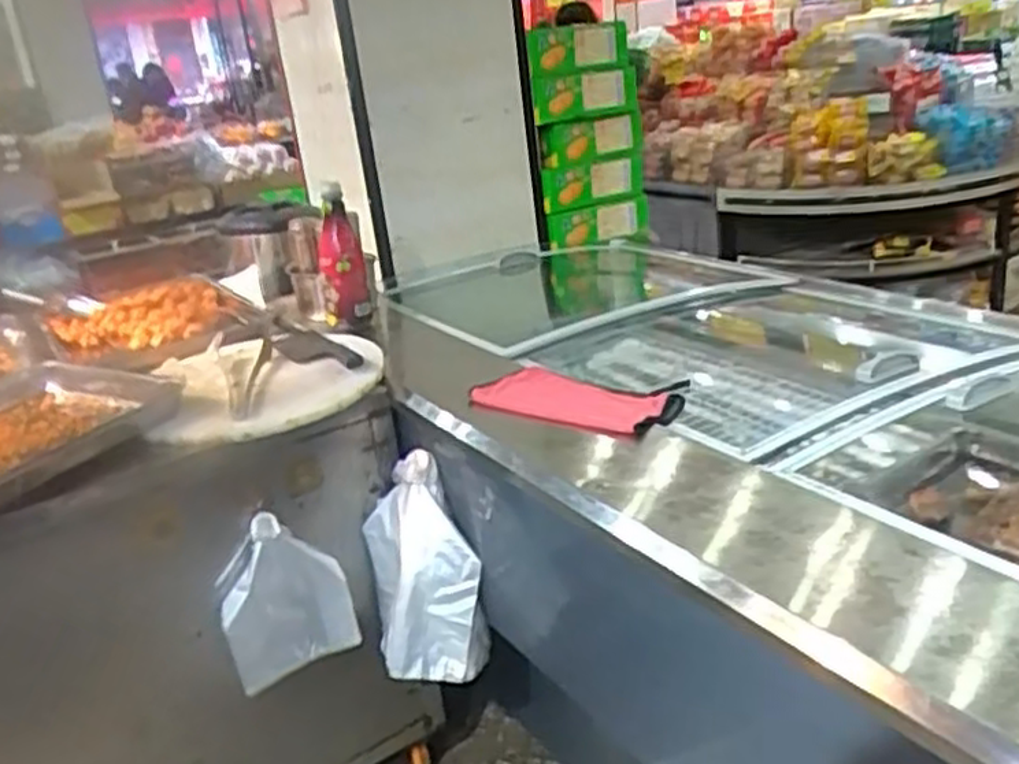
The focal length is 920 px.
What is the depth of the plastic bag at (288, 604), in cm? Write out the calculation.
Endpoints: (253, 516), (307, 666)
Real span ≈ 24.9 cm
Apparent span = √((307 - 253)² + (666 - 516)²) = 159 px
Distance from the camera = focal length × real span / apparent span = 920 × 24.9 / 159 = 144.1 cm
